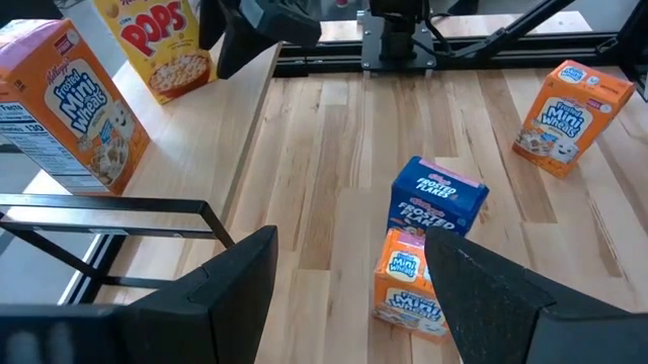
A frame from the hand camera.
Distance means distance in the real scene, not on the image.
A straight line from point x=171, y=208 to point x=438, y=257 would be 19 centimeters long.
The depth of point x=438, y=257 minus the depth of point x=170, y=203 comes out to -13 centimeters.
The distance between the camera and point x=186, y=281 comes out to 7 centimeters.
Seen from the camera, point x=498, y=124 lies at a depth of 49 centimeters.
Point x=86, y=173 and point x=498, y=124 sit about 51 centimeters from each other.
